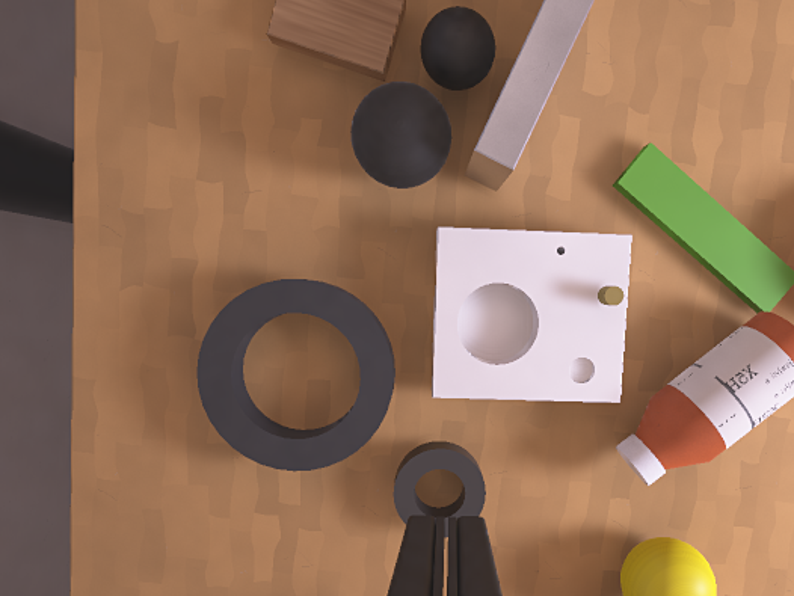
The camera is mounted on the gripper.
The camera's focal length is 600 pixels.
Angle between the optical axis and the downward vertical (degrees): 2
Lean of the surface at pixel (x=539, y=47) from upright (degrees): 90
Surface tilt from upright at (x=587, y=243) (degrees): 90
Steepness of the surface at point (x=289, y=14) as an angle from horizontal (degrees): 0
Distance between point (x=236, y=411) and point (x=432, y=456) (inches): 5
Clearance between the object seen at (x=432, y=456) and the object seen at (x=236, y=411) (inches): 1
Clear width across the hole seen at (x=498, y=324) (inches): 2
